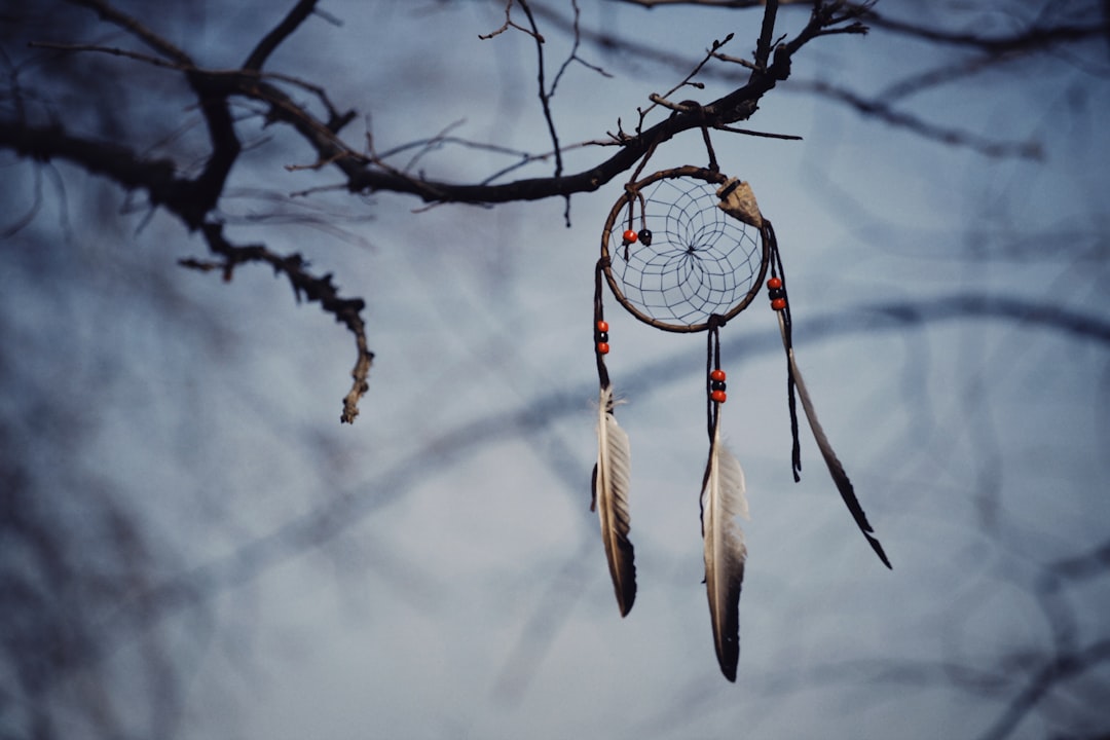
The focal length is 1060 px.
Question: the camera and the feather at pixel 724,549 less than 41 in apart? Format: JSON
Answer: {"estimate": true}

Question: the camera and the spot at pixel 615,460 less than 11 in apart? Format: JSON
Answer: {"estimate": false}

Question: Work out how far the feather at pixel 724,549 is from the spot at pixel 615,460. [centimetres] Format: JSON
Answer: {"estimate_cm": 7.2}

